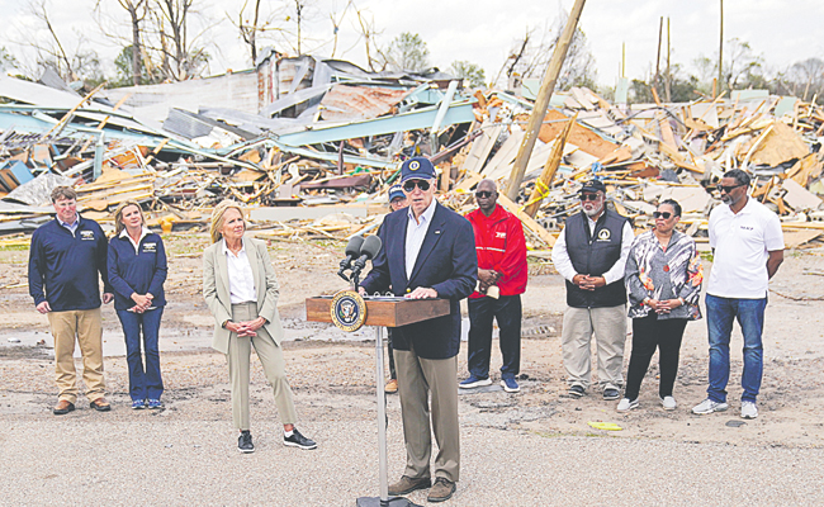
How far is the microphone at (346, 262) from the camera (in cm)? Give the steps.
Edges: (359, 235), (342, 278)
Real span across the line of sight ≈ 26.9 cm
Span in the image = √((359 - 342)² + (278 - 235)²) = 46 px
Focal length ≈ 720 px
Depth = focal length × real span / span in the image = 720 × 26.9 / 46 = 421.0 cm
